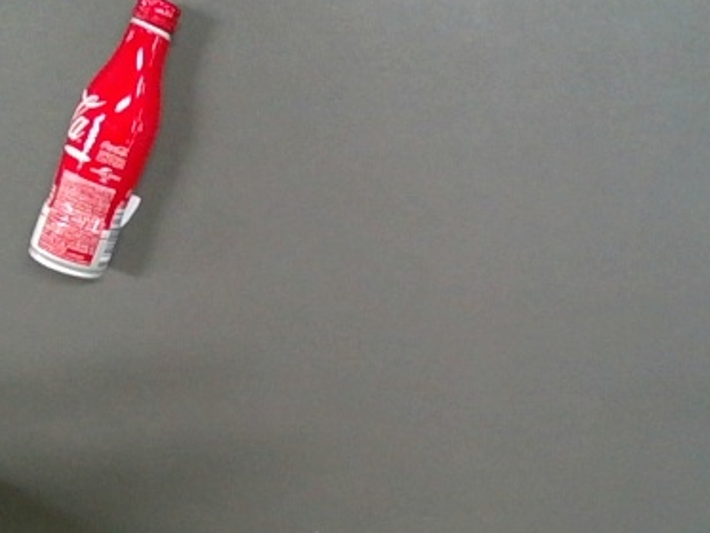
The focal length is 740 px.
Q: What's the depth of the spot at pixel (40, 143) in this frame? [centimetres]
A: 51.3 centimetres
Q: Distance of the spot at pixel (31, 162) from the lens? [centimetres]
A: 51.4 centimetres
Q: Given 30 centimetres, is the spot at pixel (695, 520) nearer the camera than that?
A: No
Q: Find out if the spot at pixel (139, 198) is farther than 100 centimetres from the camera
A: No
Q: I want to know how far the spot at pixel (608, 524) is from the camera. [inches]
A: 23.3 inches
